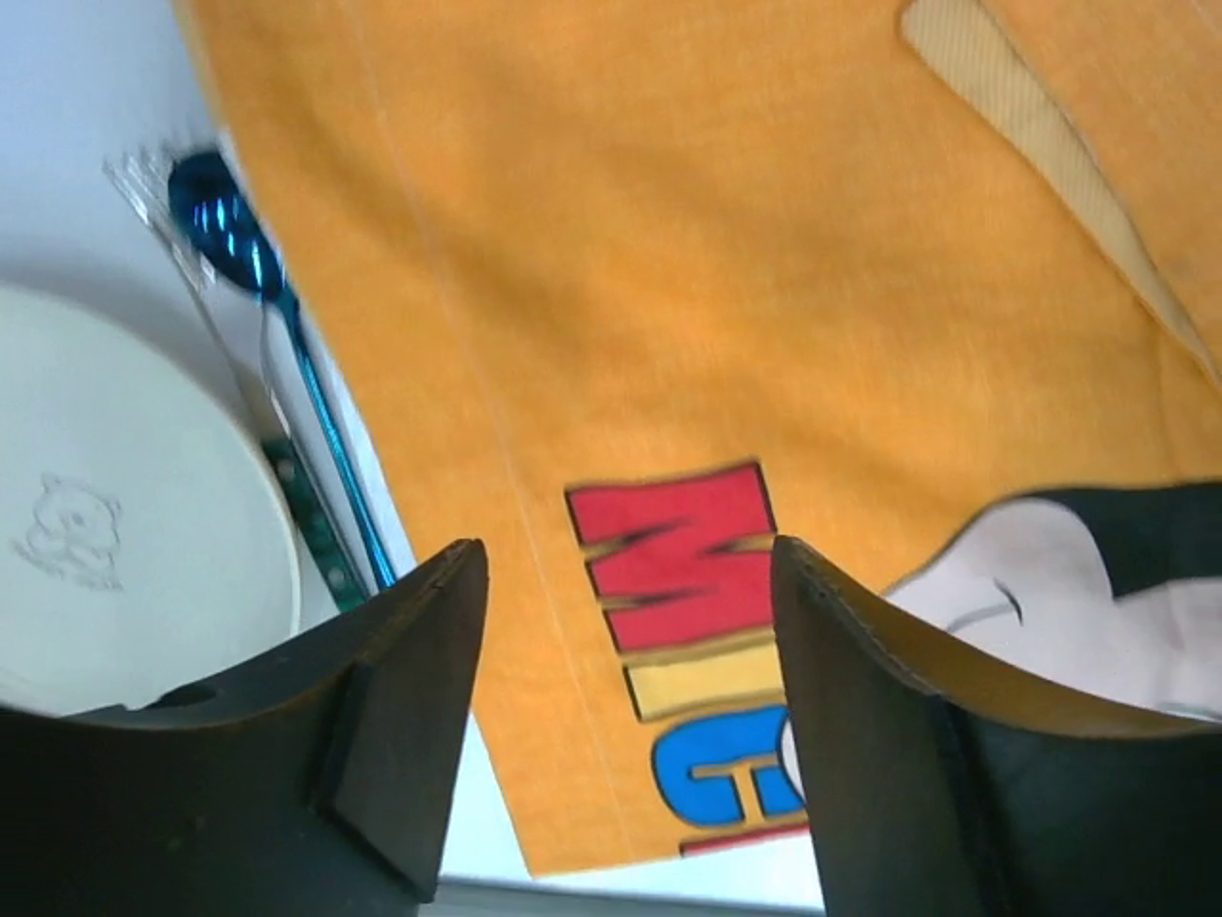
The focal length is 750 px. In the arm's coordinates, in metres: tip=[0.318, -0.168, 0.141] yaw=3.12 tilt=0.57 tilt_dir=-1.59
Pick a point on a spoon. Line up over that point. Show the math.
Spoon: at (210, 209)
Going straight down, the gripper lands at: (631, 412)
Gap right in the image ≈ -0.134 m
Gap up in the image ≈ 0.071 m
Image right, in the arm's axes = (cos(yaw), sin(yaw)) = (cos(3.12), sin(3.12)) = (-1.000, 0.022)
Image up, in the arm's axes = (-sin(yaw), cos(yaw)) = (-0.022, -1.000)
Move = gap right * image right + gap up * image up = -0.134 * (-1.000, 0.022) + 0.071 * (-0.022, -1.000) = (0.132, -0.074) m
Goal = tip + move = (0.318, -0.168) + (0.132, -0.074) = (0.450, -0.242) m
Length of the move = sqrt(0.132^2 + (-0.074)^2) = 0.151 m
Already lined up (within 0.02 m)? 0.151 >= 0.02, so no
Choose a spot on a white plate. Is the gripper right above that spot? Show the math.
White plate: at (149, 574)
Going straight down, the gripper lands at: (631, 412)
Gap right in the image ≈ -0.194 m
Gap up in the image ≈ -0.066 m
Image right, in the arm's axes = (cos(yaw), sin(yaw)) = (cos(3.12), sin(3.12)) = (-1.000, 0.022)
Image up, in the arm's axes = (-sin(yaw), cos(yaw)) = (-0.022, -1.000)
Move = gap right * image right + gap up * image up = -0.194 * (-1.000, 0.022) + (-0.066) * (-0.022, -1.000) = (0.195, 0.062) m
Goal = tip + move = (0.318, -0.168) + (0.195, 0.062) = (0.513, -0.106) m
Length of the move = sqrt(0.195^2 + 0.062^2) = 0.205 m
Lined up (within 0.02 m)? 0.205 >= 0.02, so no
